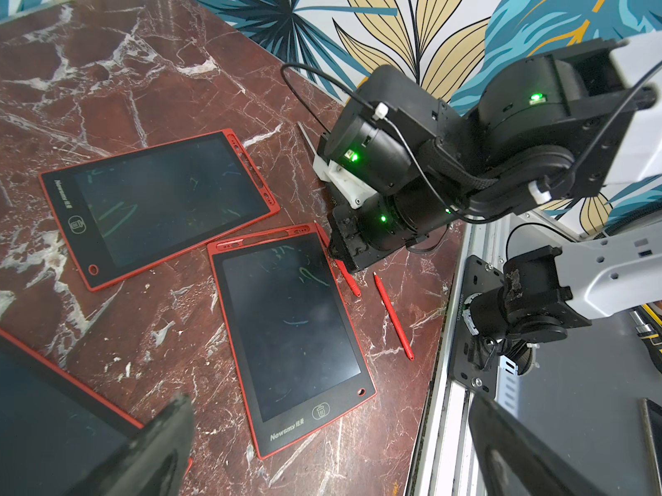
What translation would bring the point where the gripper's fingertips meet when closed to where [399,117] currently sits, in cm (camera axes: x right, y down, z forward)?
(4.3, -12.8, 8.1)

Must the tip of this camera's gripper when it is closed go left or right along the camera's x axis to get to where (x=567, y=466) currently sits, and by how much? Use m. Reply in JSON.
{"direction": "right", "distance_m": 0.055}

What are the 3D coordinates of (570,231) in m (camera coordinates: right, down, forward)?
(0.525, -0.034, 0.608)

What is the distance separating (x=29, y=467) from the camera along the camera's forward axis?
0.219 metres

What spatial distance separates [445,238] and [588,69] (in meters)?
0.326

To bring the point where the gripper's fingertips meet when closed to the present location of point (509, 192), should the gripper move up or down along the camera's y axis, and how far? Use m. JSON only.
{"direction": "up", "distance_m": 0.082}

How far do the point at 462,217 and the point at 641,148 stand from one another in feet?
0.315

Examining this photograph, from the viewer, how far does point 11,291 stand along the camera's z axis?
0.848ft

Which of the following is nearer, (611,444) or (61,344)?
(61,344)

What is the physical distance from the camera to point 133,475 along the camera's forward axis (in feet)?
0.218

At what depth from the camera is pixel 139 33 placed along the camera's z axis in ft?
1.406

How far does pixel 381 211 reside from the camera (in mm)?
259

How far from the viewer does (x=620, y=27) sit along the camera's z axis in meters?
0.365

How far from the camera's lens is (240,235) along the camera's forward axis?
35.6 centimetres

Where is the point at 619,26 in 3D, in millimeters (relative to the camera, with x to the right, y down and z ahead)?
(380, -273, 365)

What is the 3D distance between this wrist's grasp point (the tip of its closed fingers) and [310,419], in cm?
23.8

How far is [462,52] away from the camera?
0.453 m

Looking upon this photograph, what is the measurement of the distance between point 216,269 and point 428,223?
24.0 cm

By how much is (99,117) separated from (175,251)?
0.664 ft

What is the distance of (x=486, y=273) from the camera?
0.466m

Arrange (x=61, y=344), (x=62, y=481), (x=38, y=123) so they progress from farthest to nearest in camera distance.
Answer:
(x=38, y=123) → (x=61, y=344) → (x=62, y=481)

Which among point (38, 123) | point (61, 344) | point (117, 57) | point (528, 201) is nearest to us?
point (528, 201)

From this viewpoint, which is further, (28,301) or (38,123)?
(38,123)

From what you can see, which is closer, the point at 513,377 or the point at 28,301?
the point at 28,301

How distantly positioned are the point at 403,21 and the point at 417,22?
23 millimetres

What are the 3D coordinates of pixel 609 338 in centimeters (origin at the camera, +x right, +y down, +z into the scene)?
(50.7, 15.4, 50.6)

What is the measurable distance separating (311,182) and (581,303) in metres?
0.349
